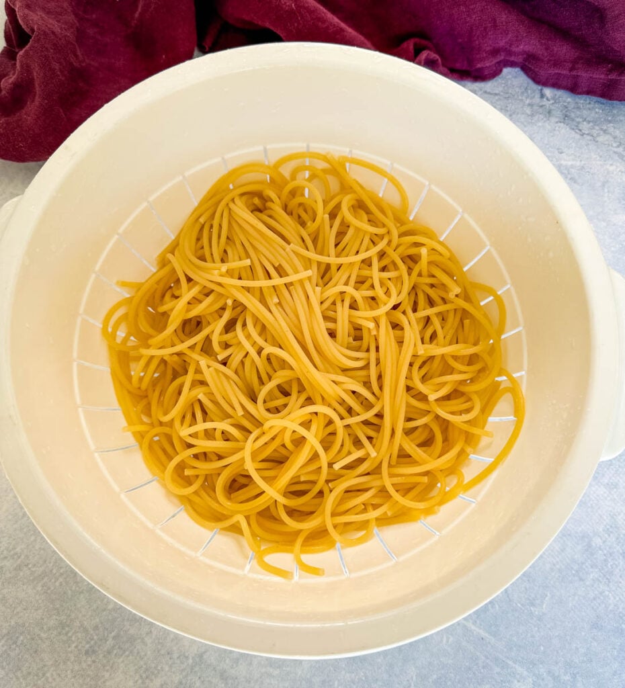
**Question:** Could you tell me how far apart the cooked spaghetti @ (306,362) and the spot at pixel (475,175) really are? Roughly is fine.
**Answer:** 4 inches.

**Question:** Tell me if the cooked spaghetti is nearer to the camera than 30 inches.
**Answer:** Yep.

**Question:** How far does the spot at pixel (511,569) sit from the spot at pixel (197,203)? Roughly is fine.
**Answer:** 8 inches.

